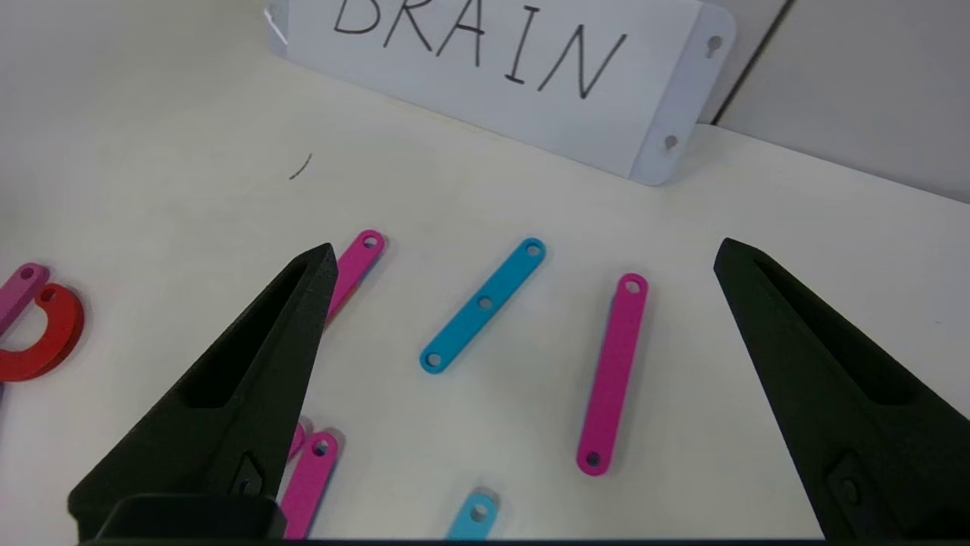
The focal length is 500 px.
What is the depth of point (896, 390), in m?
0.082
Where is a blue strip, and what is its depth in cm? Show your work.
Pixel: (493, 294)
Opposite edges: (425, 370), (541, 241)
Span in pixels = sqrt((541 - 425)^2 + (370 - 241)^2) = 173 px
Actual span: about 11.8 cm
Distance = focal length * actual span / span in pixels = 500 * 11.8 / 173 = 34.1 cm
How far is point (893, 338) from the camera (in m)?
0.328
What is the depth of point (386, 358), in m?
0.324
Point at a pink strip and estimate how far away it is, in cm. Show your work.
Pixel: (604, 410)
Opposite edges: (590, 475), (635, 273)
Span in pixels = sqrt((635 - 590)^2 + (475 - 273)^2) = 207 px
Actual span: about 13.1 cm
Distance = focal length * actual span / span in pixels = 500 * 13.1 / 207 = 31.6 cm
